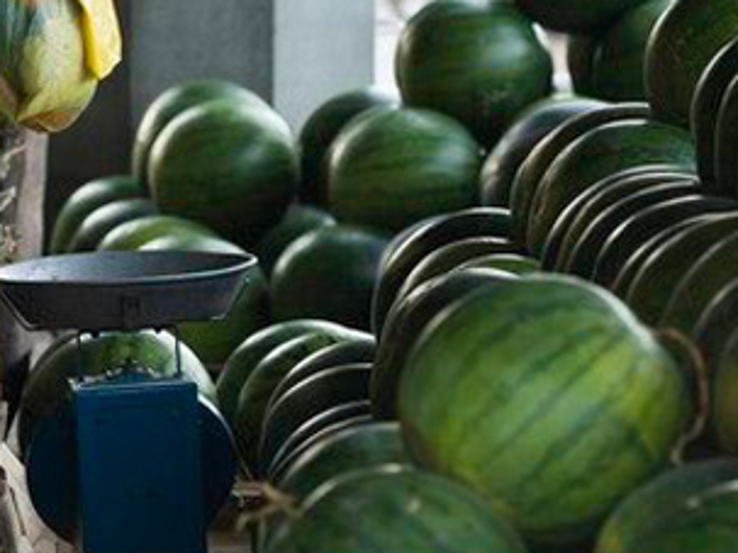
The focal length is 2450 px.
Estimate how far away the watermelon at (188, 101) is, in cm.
622.7
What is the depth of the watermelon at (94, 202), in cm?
643.8
